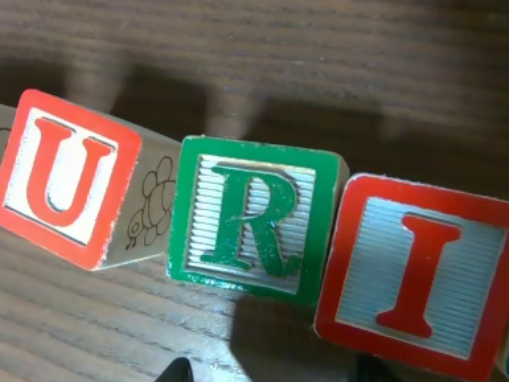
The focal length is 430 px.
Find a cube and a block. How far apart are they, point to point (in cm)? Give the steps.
Cube: at (86, 180), depth ~ 8.6 cm
Block: at (432, 242), depth ~ 7.1 cm
Gap in the image plane ~ 6.5 cm
Depth gap = 8.6 - 7.1 = 1.5 cm
Straight-line distance = sqrt(gap in the image plane**2 + depth gap**2) = sqrt(6.5**2 + 1.5**2) = 6.7 cm
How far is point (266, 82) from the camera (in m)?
0.106
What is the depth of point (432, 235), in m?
0.071
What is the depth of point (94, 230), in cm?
8.6
